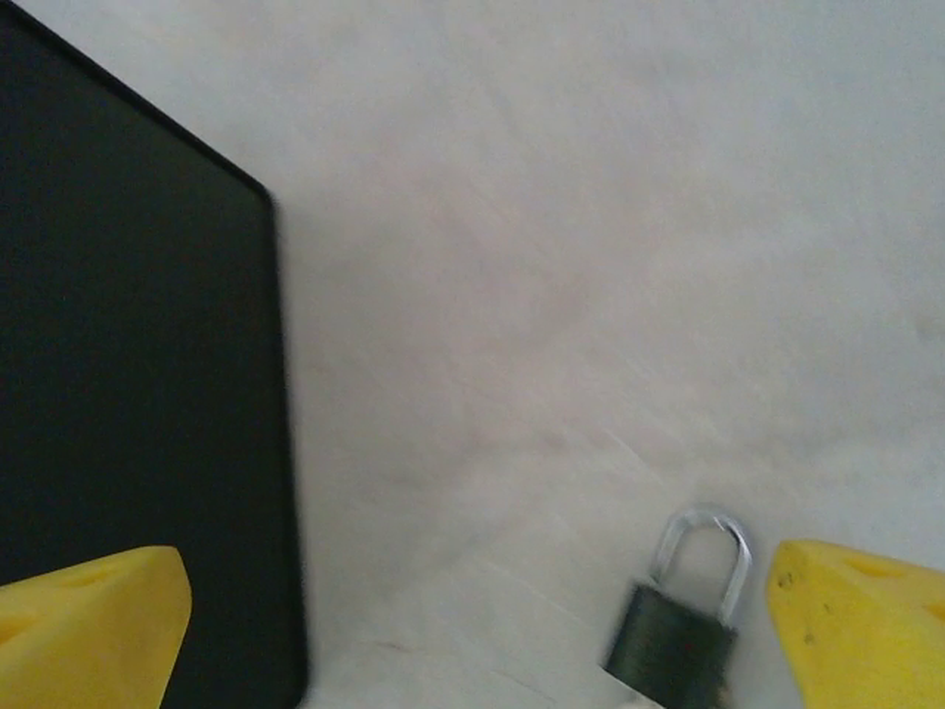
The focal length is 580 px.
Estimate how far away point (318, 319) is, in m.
0.273
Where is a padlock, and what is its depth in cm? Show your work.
Location: (671, 649)
Edges: (635, 587), (732, 624)
Span in pixels = sqrt((732 - 635)**2 + (624 - 587)**2) = 104 px
True span ~ 3.1 cm
Depth = focal length * true span / span in pixels = 580 * 3.1 / 104 = 17.3 cm
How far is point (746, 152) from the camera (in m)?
0.207
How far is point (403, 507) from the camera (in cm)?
23.1
